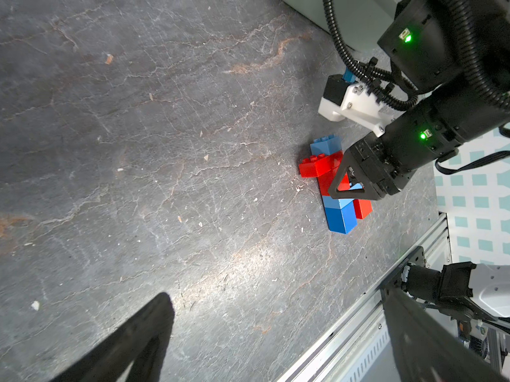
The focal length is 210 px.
Find the true width of the blue brick seen at (342, 220).
1: 29 millimetres
2: 43 millimetres
Answer: 2: 43 millimetres
How far is the light-blue lego brick seen at (327, 145) from me, looking through this camera?
1: 205 millimetres
2: 297 millimetres
Answer: 2: 297 millimetres
Quick check: how far is the light-blue lego brick seen at (327, 145) from the blue brick seen at (342, 220)?
1: 50 millimetres
2: 109 millimetres
Answer: 2: 109 millimetres
